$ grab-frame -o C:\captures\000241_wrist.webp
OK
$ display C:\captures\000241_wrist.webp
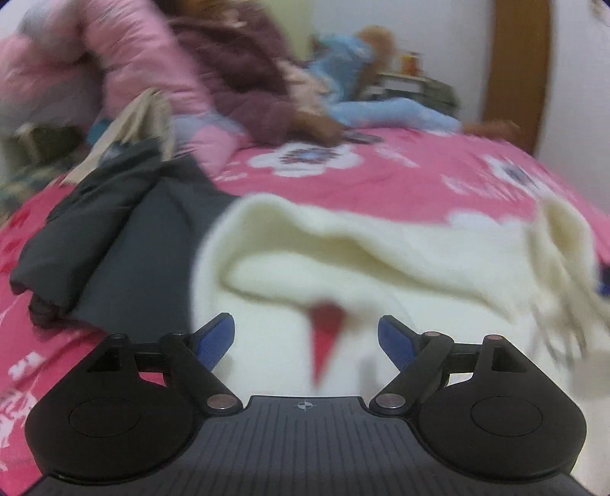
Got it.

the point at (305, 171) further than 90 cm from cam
No

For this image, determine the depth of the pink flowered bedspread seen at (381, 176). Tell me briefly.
That's 50.7 cm.

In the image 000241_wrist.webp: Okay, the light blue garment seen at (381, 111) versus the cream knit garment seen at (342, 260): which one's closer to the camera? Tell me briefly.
The cream knit garment is closest.

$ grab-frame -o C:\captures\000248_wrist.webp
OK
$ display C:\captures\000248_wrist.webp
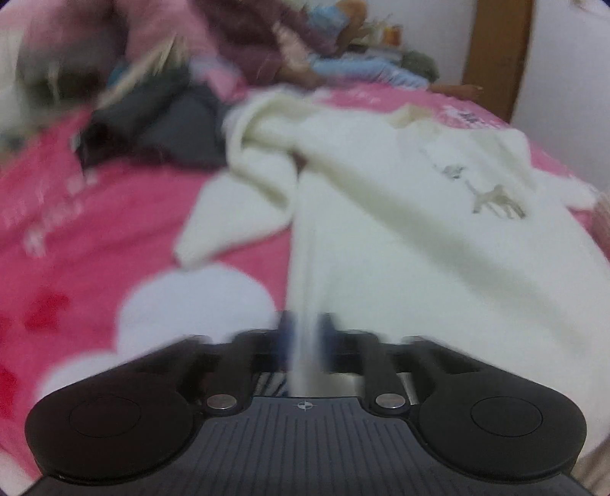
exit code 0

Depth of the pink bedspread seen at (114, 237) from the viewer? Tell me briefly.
It's about 20.9 cm away.

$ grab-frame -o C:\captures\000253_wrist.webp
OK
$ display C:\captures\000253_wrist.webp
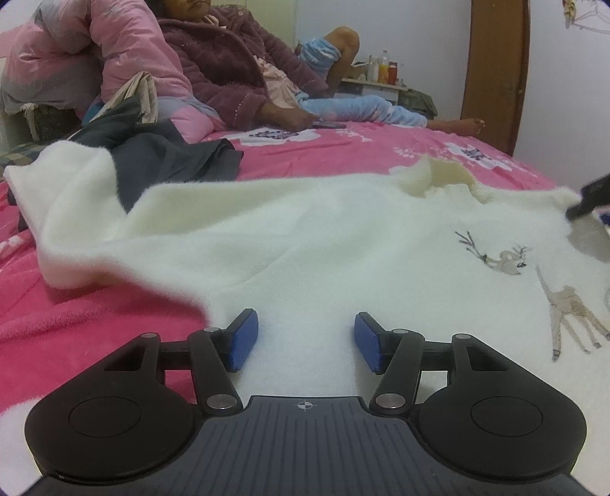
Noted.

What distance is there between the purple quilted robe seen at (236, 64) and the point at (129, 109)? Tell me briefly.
I get 47.0 cm.

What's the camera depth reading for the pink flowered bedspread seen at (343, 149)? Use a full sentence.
The camera is 53.5 cm from the pink flowered bedspread seen at (343, 149).

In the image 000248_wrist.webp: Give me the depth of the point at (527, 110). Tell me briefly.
Approximately 139.0 cm.

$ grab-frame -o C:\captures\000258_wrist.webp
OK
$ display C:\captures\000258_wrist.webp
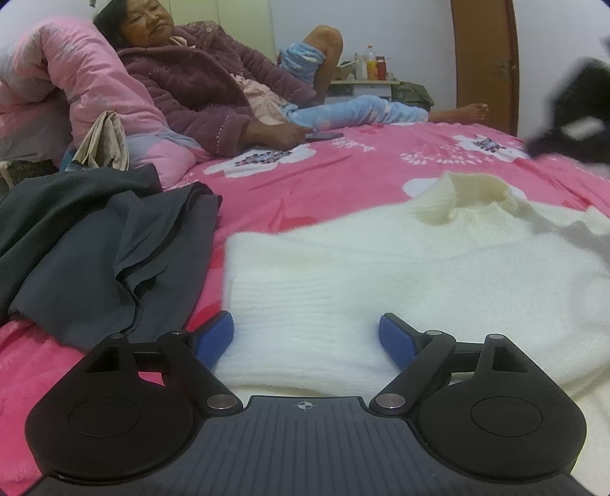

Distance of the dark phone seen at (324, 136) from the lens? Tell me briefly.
That's 68.5 cm.

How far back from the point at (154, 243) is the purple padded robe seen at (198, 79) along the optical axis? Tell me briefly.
Looks like 36.6 cm.

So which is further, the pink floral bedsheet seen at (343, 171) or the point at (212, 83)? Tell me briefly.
The point at (212, 83) is more distant.

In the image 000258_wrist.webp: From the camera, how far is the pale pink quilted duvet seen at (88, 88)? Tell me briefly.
It's roughly 38.5 cm from the lens.

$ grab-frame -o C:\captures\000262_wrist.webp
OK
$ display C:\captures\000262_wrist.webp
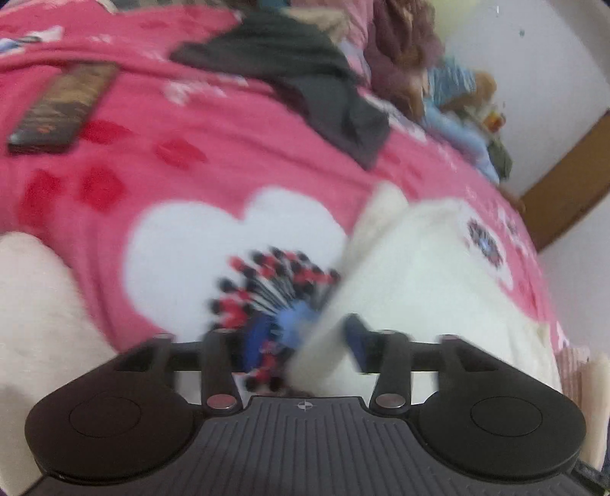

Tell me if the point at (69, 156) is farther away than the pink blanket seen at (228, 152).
No

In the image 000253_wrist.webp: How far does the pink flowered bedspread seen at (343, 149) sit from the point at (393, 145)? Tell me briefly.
The distance is about 14.9 cm.

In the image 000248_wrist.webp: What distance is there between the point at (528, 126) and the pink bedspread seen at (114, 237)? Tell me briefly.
Around 229.1 cm.

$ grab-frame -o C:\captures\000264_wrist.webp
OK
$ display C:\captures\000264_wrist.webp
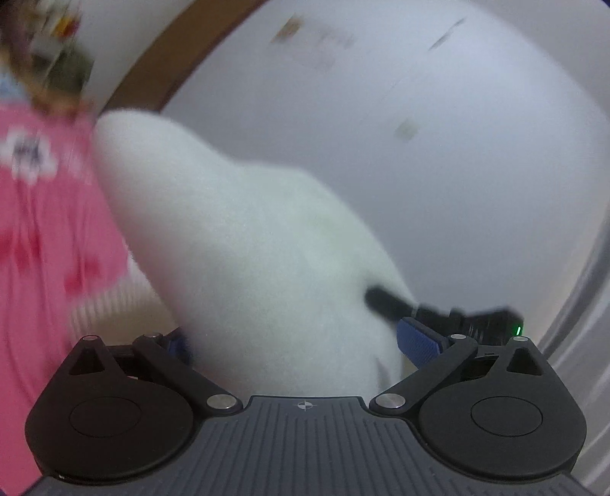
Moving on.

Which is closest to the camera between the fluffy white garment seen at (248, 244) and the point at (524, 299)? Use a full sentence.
The fluffy white garment seen at (248, 244) is the nearer one.

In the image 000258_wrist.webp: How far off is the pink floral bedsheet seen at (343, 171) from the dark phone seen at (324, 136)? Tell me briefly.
About 30.8 cm apart.

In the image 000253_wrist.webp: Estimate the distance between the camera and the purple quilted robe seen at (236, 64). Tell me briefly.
I'd estimate 68.6 cm.

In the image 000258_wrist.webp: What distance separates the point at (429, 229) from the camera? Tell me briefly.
It's roughly 23.5 cm from the lens.

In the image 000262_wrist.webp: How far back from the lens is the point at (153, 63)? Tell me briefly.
I'd say 25.0 cm.

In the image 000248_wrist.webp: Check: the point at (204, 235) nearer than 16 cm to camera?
No

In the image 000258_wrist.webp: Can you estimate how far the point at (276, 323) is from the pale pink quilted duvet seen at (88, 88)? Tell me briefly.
Approximately 61.6 cm.

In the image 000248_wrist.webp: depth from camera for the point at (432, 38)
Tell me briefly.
That's 182.8 cm.

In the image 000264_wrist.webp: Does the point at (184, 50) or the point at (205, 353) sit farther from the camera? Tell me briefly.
Looks like the point at (184, 50).

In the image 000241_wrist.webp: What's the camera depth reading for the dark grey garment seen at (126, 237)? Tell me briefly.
About 25.6 cm.

